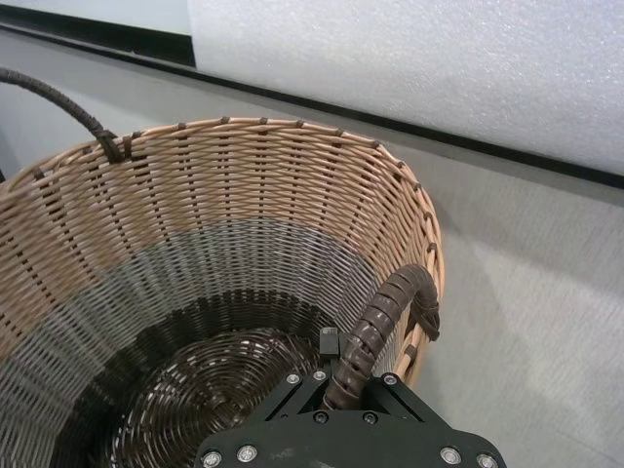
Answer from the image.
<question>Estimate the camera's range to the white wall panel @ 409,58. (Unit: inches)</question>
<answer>Estimated at 15.1in.</answer>
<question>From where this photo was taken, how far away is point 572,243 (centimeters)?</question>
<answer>Looks like 38.7cm.</answer>
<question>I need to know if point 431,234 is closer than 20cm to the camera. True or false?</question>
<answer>False.</answer>
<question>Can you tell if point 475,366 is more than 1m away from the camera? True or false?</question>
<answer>False.</answer>
